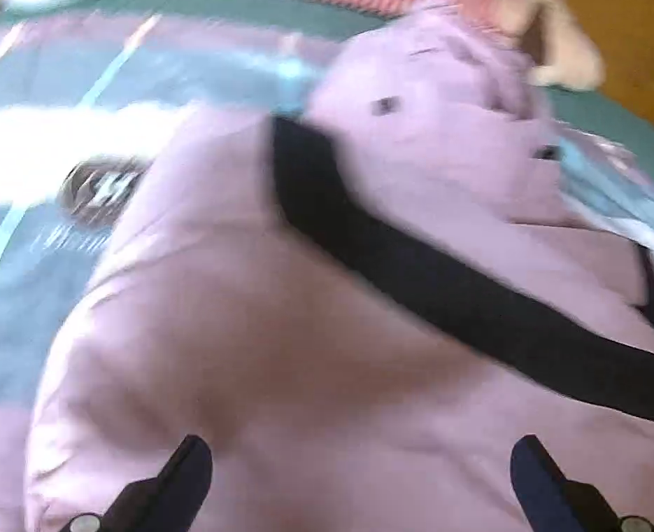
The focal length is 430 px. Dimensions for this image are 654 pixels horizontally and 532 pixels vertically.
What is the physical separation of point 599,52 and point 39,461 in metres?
1.469

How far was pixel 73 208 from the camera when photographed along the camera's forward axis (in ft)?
0.875

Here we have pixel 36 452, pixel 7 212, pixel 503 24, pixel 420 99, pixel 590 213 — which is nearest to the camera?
pixel 36 452

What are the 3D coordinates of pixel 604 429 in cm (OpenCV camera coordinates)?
(14.6, 8.2, 17.9)

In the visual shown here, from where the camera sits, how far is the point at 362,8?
0.765 m

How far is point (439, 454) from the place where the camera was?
16.1 cm

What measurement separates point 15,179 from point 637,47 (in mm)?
1509

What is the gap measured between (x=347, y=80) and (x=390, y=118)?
0.198 feet

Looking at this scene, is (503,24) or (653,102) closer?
(503,24)

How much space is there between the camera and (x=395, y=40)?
0.385 meters

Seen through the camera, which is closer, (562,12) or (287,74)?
(287,74)

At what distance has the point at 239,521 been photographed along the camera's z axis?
0.134m

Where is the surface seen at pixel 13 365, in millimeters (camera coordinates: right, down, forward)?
(-175, 47, 187)

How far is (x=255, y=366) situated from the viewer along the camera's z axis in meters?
0.161

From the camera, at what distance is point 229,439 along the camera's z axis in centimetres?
14.6

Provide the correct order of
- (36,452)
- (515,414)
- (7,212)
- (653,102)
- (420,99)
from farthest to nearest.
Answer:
(653,102) > (420,99) > (7,212) > (515,414) > (36,452)

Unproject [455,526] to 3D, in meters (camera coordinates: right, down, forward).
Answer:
(0.051, 0.105, 0.146)

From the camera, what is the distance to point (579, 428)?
17.8 cm

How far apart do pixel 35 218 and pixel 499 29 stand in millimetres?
869

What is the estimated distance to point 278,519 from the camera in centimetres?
13.7

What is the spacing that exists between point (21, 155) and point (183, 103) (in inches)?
6.35

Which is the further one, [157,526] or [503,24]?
[503,24]

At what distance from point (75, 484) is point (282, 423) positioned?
0.276ft
